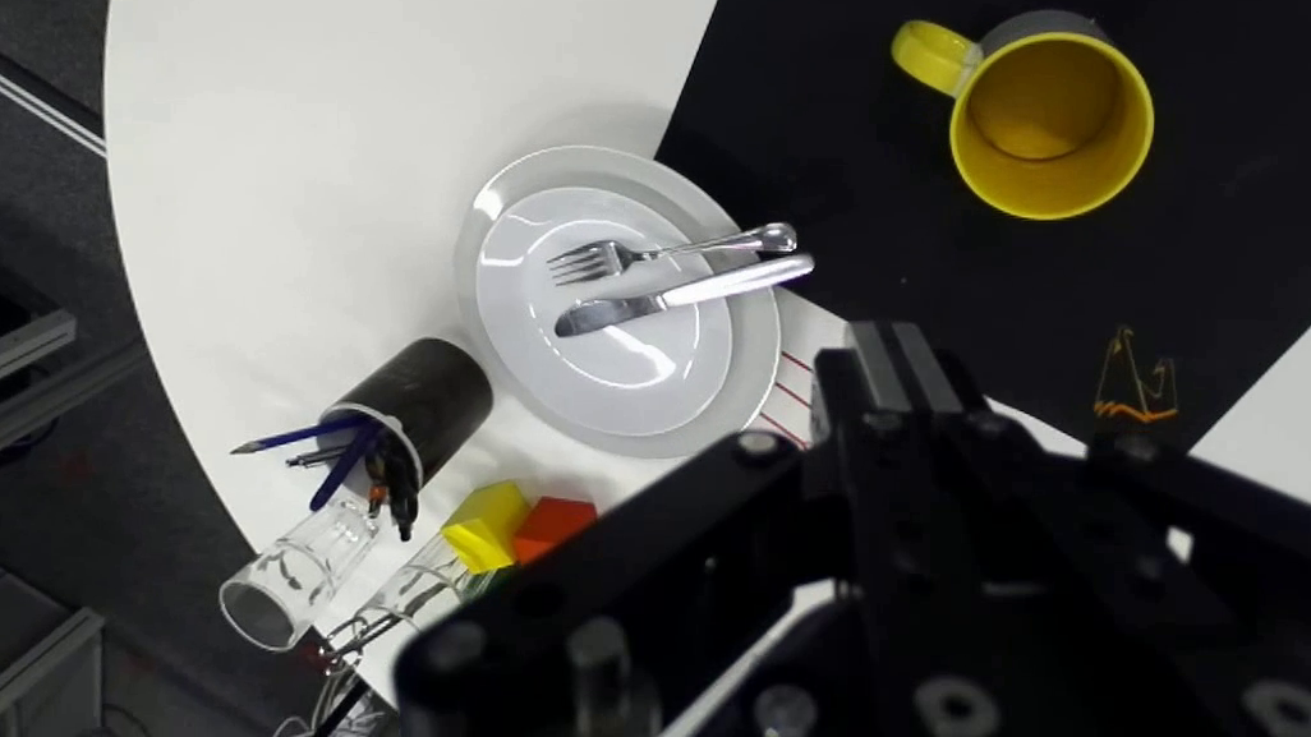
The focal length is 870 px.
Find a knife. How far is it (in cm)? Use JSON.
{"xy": [598, 313], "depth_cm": 59.4}
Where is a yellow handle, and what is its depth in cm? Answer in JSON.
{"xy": [933, 51], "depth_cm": 43.6}
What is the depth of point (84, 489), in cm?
236.6
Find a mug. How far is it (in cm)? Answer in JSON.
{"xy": [1047, 87], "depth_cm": 45.3}
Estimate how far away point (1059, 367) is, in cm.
52.2
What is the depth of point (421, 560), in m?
0.717
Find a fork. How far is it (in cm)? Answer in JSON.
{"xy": [598, 259], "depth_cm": 57.6}
